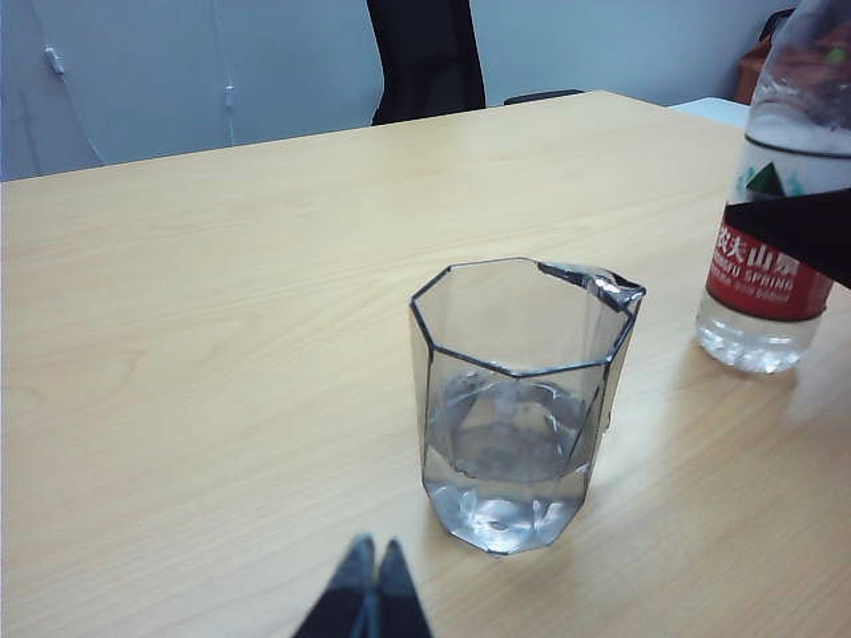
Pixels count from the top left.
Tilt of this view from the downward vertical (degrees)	57
